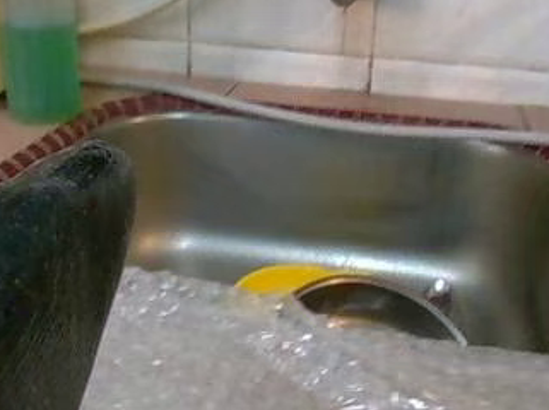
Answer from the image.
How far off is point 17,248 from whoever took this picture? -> 6.9cm
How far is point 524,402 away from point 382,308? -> 25.1cm
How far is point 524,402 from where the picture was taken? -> 25.7cm
